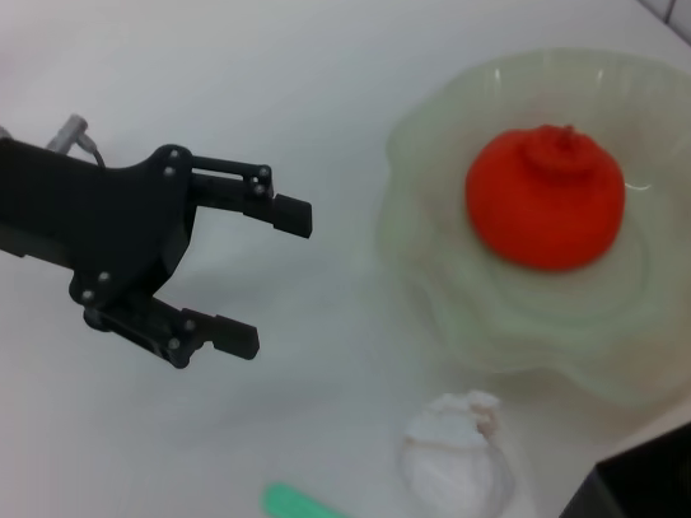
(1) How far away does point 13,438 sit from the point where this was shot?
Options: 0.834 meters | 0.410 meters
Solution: 0.410 meters
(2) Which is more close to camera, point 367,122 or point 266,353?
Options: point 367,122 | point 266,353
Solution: point 266,353
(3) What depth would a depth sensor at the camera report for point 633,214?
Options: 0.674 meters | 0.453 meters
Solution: 0.453 meters
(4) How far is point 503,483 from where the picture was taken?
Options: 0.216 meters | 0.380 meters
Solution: 0.380 meters
